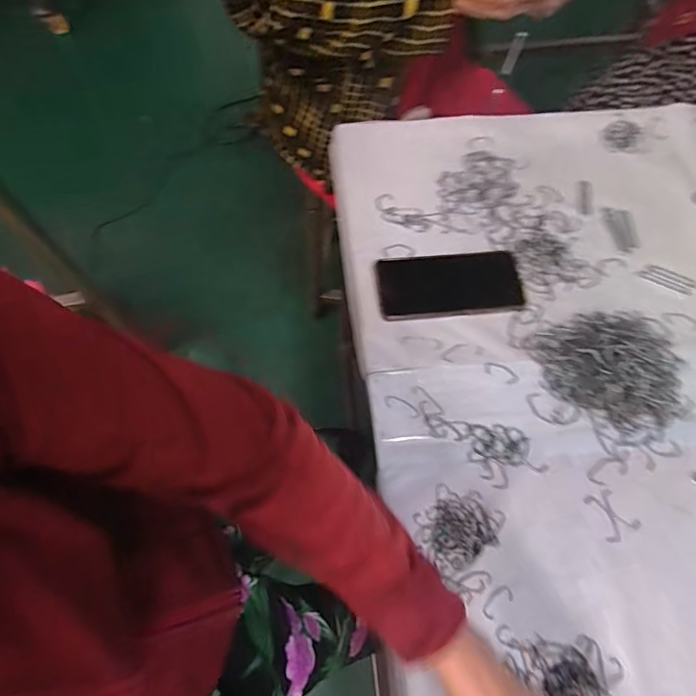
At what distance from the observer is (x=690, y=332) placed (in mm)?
532

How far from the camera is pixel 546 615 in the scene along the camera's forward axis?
41.2 cm

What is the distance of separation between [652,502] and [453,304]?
27.5 cm

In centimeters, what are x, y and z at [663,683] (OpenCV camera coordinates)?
(26.7, 28.4, 39.7)

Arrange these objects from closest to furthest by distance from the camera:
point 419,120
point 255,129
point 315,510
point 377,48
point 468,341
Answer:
point 315,510 → point 468,341 → point 377,48 → point 419,120 → point 255,129

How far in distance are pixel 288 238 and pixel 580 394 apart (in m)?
1.150

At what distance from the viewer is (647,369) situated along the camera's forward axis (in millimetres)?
465

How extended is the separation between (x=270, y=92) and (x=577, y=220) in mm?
485

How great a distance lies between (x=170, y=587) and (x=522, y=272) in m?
0.479

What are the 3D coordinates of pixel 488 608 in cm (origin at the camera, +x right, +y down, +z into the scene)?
(12.4, 23.0, 41.3)

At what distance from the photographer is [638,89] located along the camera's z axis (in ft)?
3.093

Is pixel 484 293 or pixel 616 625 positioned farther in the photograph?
pixel 484 293

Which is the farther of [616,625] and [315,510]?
[616,625]

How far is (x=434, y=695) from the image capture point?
38.6cm

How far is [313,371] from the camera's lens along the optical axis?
1186 millimetres

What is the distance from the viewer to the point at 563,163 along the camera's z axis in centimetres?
62.5

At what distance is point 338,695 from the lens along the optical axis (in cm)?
123.4

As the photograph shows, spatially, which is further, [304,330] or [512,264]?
[304,330]

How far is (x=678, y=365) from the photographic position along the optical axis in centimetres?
48.7

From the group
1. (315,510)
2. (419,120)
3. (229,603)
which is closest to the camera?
(315,510)

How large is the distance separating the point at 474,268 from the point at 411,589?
1.196 feet

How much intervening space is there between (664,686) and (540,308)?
36.2 centimetres

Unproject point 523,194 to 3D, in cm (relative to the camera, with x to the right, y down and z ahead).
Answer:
(22.7, -19.8, 60.3)
